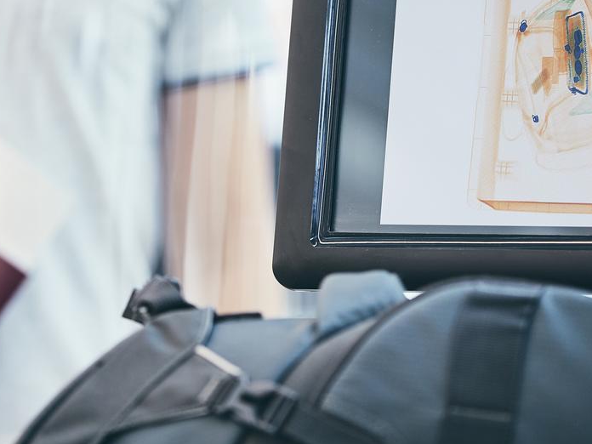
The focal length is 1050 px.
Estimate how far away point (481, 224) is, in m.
0.828
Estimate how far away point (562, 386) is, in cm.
64.0
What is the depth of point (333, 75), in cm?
86.5
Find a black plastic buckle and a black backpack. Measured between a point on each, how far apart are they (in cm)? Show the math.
Black plastic buckle: pixel (255, 404), depth ≈ 65.5 cm
Black backpack: pixel (413, 386), depth ≈ 64.3 cm
Difference across the image ≈ 9.7 cm
Depth difference = 65.5 - 64.3 = 1.2 cm
Distance = sqrt(difference across the image^2 + depth difference^2) = sqrt(9.7^2 + 1.2^2) = 9.8 cm
